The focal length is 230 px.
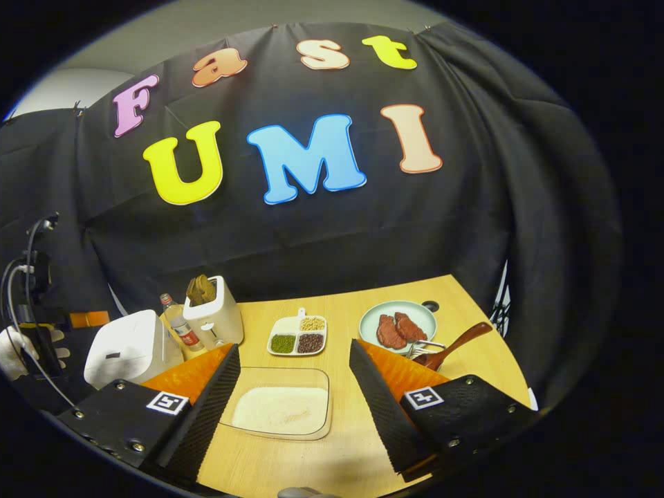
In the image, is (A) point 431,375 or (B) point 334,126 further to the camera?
(B) point 334,126

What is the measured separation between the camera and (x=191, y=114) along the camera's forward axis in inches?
21.40

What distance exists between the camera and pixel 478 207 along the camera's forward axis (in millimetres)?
730

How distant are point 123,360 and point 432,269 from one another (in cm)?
106.2

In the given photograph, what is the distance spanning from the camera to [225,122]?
583 millimetres

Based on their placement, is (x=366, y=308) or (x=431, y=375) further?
(x=366, y=308)

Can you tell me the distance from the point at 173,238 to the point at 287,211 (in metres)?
0.46

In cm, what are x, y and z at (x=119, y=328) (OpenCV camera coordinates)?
(-56.9, 25.2, 36.3)

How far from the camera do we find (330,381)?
0.41m

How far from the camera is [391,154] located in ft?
2.30

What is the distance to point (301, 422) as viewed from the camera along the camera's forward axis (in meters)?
0.29

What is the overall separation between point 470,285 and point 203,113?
4.194 ft

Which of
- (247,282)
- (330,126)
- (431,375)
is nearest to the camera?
(431,375)

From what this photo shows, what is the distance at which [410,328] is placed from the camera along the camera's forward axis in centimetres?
51.1

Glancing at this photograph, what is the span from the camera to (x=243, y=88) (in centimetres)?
55.0

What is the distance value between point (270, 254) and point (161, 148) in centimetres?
62.5

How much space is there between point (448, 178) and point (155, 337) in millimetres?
1073

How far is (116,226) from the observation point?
0.61 m

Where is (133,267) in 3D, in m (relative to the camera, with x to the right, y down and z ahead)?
(-0.850, 0.088, 0.686)

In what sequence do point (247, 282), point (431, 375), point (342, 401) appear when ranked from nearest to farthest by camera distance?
1. point (431, 375)
2. point (342, 401)
3. point (247, 282)

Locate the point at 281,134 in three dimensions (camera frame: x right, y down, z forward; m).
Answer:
(-0.147, -0.429, 0.634)

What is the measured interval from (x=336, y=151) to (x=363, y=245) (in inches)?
15.07

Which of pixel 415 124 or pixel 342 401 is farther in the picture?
pixel 415 124
